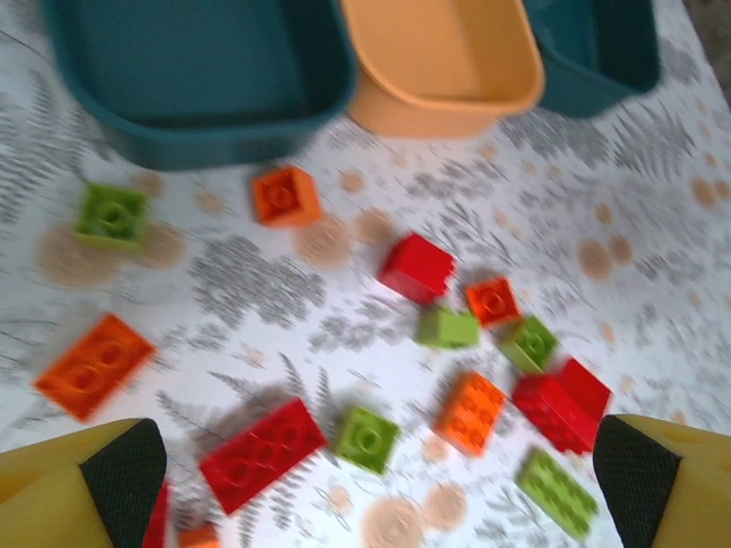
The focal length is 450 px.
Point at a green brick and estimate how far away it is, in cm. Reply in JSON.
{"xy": [366, 438], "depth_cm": 26.7}
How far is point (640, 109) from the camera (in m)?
0.51
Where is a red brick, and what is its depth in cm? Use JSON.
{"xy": [264, 453], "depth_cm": 24.3}
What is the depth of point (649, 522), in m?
0.08
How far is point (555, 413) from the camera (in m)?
0.31
